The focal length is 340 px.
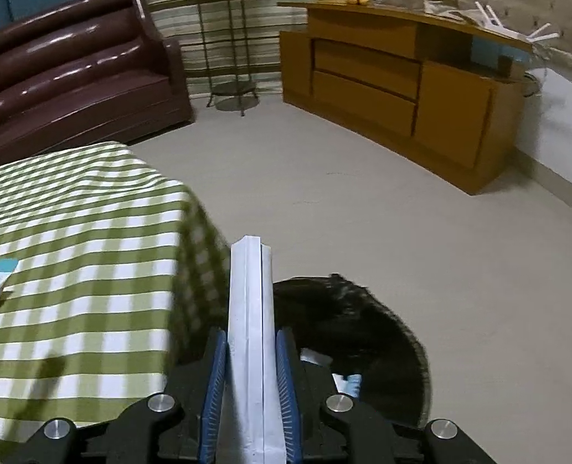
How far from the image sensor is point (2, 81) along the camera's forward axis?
4.613 feet

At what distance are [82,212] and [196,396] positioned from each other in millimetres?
255

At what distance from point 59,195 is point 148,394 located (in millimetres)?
281

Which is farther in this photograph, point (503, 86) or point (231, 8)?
point (231, 8)

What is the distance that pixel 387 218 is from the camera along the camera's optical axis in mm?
1161

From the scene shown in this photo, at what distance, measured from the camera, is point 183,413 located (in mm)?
71

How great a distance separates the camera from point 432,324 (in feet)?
2.699

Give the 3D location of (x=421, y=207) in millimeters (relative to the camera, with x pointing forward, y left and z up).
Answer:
(1212, -505, 98)

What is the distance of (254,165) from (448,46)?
1.012 metres

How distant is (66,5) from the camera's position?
1.482 meters

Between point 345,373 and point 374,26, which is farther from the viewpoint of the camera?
point 374,26

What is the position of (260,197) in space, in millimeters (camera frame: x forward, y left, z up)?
(1282, 94, 131)

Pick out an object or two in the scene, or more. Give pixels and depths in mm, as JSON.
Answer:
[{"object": "white sachet", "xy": [250, 318], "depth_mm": 124}, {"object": "black-lined trash bin", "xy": [369, 329], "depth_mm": 318}]

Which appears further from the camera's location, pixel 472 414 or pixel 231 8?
pixel 231 8

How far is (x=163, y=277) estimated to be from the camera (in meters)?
0.205

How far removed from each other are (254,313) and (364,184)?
1.260m

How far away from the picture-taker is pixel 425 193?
127.4 centimetres

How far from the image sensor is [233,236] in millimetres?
1108
